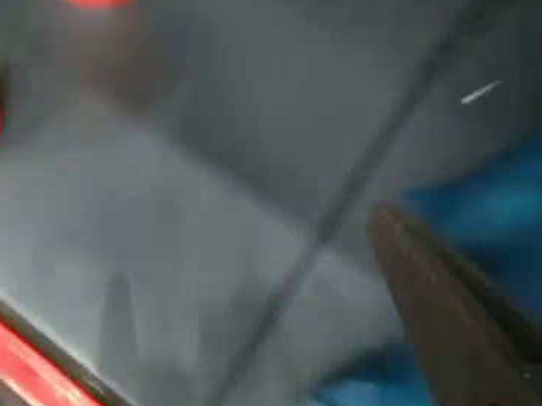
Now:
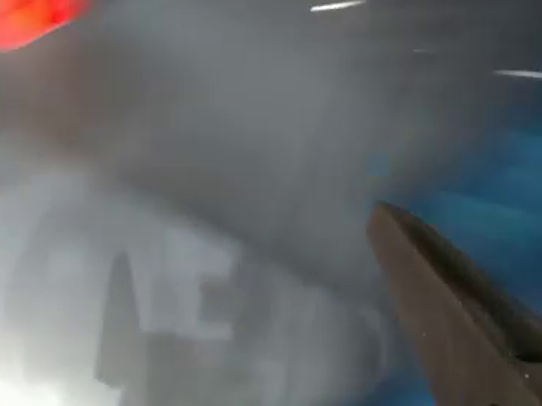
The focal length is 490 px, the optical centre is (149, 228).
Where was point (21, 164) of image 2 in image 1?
[95, 94]
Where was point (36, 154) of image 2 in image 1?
[110, 87]
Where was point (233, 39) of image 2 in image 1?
[321, 11]
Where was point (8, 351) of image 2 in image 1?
[57, 265]
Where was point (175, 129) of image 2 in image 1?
[249, 87]
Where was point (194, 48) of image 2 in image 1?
[280, 14]
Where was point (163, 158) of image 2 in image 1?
[233, 113]
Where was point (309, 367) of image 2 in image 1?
[348, 337]
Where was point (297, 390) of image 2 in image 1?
[333, 355]
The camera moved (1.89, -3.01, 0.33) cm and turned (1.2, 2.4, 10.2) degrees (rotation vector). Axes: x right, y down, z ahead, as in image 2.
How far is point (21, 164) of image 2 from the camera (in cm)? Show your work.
Same point in image 1: (95, 94)
Lens distortion: small
Corrected for the turn = (95, 94) rotated by (-1.2, -2.4, -10.2) degrees = (53, 118)
Shift in y = 118 - 164 = -46 px
Pixels from centre = 118 - 228 = -110 px
Depth = (focal length * move down - pixels from centre * move ahead) / shift = (490 * (-3.01) - (-110) * 0.33) / (-46) = (-1474.9 - (-36.3)) / (-46) = -1438.6 / (-46) = 31.3 cm
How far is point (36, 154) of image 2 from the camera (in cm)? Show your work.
Same point in image 1: (110, 87)
Lens distortion: small
Corrected for the turn = (110, 87) rotated by (-1.2, -2.4, -10.2) degrees = (66, 108)
Shift in y = 108 - 154 = -46 px
Pixels from centre = 108 - 228 = -120 px
Depth = (focal length * move down - pixels from centre * move ahead) / shift = (490 * (-3.01) - (-120) * 0.33) / (-46) = (-1474.9 - (-39.6)) / (-46) = -1435.3 / (-46) = 31.2 cm
